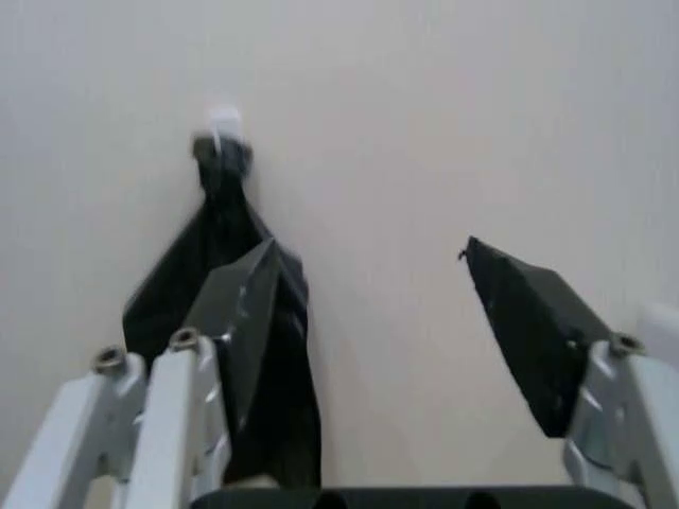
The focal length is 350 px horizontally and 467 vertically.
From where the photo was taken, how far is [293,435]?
1.618 feet

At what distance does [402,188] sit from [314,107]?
0.155 meters

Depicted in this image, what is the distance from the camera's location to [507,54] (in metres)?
0.476

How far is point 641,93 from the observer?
47.6 cm

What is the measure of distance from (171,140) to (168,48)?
97mm

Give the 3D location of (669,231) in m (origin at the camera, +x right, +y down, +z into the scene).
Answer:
(0.497, -0.026, 0.497)

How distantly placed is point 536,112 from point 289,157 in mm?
359

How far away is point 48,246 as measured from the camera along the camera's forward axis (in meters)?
0.531

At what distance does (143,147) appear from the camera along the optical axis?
50.9cm

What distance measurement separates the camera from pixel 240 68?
49.1 centimetres

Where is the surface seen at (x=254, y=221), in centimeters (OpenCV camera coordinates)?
(-11.4, -3.7, 48.8)

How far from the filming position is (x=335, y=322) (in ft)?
1.747

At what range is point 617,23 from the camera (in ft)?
1.528

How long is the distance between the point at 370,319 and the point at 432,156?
8.05 inches

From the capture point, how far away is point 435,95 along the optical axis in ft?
1.597

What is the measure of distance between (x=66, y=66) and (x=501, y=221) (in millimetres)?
661

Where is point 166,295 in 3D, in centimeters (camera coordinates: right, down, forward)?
(-24.0, 4.3, 48.8)

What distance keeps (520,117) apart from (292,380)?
42.8 cm
